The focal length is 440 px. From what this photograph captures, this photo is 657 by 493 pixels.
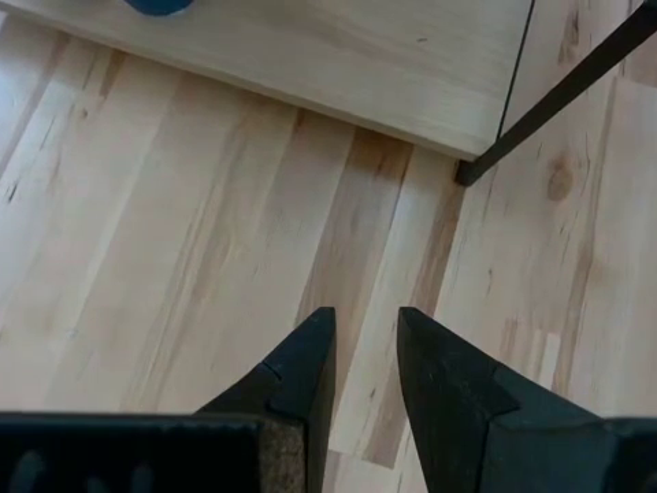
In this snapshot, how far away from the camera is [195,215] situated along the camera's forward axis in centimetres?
30.4

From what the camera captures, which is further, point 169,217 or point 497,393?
point 169,217

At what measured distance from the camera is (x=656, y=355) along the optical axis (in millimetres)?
297

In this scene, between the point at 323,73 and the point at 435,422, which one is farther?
the point at 323,73

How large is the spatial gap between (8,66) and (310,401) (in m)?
0.38

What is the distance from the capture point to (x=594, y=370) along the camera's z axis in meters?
0.29

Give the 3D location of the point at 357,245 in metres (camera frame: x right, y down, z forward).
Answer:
(0.020, 0.000, 0.304)

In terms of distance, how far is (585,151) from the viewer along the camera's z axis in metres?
0.33

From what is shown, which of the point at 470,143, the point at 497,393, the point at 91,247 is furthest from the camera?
the point at 91,247

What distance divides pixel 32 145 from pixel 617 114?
0.43 metres

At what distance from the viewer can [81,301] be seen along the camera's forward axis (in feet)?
0.95

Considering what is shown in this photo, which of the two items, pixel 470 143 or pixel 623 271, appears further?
pixel 623 271

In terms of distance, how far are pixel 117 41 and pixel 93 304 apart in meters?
0.17

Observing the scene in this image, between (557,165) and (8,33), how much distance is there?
41.4 centimetres

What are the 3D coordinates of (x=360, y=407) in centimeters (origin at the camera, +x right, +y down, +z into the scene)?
(2.1, 10.3, 28.3)

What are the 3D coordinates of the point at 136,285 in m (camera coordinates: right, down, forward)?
(-0.127, 0.026, 0.292)

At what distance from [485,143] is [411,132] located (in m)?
0.05

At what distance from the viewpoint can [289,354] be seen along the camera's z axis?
0.255 feet

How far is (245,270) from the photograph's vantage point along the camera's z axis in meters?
0.30

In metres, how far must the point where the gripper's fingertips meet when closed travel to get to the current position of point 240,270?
0.20

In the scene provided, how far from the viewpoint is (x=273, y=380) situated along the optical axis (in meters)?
0.07

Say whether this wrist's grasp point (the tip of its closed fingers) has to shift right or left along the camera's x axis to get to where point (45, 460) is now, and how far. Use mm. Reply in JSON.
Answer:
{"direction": "left", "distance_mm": 34}

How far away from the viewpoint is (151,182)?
0.31 metres

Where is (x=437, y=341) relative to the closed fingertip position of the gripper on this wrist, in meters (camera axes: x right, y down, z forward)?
(0.010, -0.002, -0.025)

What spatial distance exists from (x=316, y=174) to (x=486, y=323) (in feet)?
0.51

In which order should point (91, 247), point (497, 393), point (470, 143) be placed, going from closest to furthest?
point (497, 393)
point (470, 143)
point (91, 247)

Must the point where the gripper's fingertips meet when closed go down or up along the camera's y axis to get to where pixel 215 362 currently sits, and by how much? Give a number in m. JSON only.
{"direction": "down", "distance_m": 0.054}
